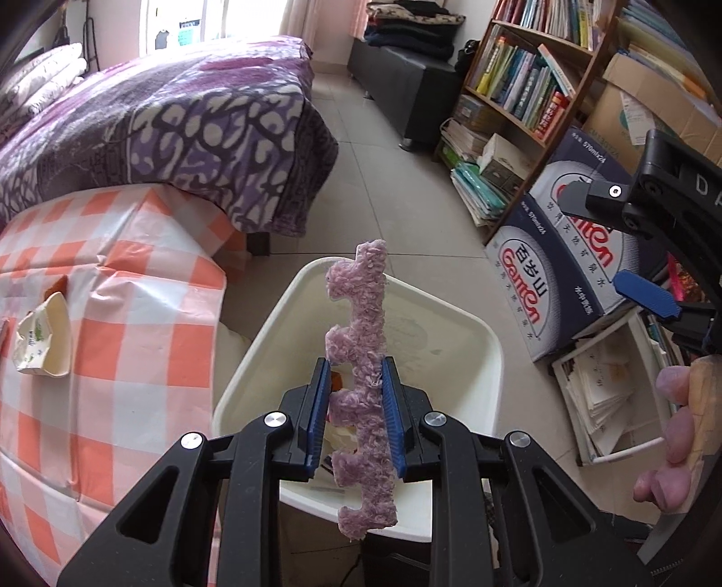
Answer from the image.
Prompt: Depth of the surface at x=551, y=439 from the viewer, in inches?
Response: 18.7 inches

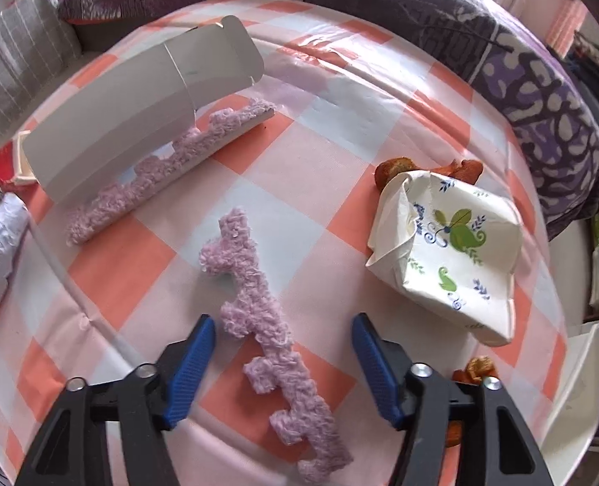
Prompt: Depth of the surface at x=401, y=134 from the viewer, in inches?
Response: 6.2 inches

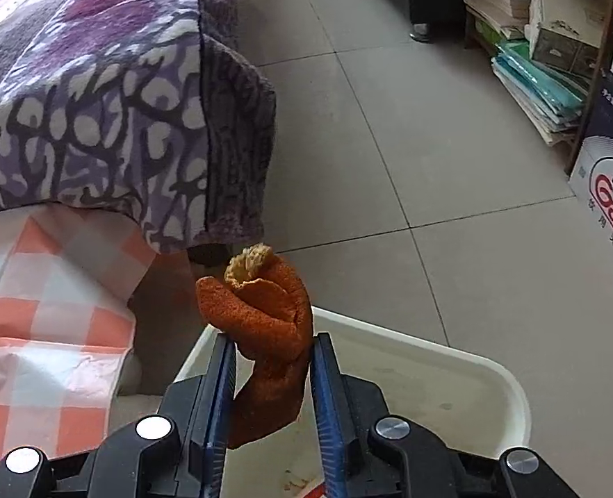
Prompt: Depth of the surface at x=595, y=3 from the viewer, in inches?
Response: 21.7 inches

